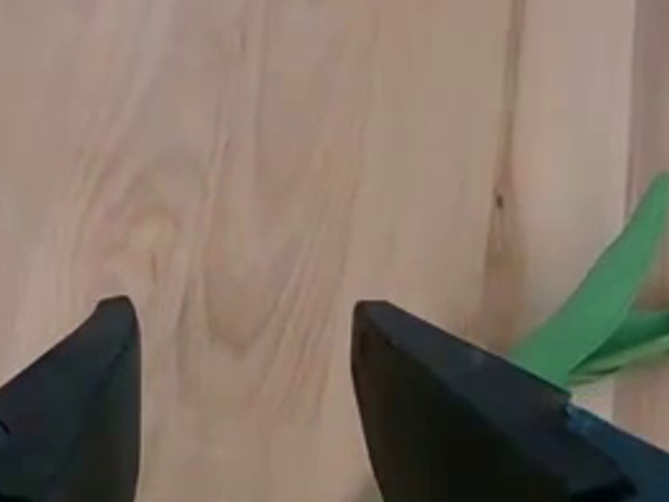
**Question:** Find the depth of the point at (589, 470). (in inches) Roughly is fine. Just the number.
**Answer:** 3

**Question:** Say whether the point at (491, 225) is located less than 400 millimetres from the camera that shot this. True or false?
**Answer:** true

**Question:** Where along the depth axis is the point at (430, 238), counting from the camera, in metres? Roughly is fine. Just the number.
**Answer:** 0.27

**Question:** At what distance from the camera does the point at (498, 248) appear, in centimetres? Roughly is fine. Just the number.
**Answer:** 28

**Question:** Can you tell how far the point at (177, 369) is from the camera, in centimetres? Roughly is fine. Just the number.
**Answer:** 24

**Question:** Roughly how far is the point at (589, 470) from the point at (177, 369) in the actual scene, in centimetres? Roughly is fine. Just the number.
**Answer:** 18

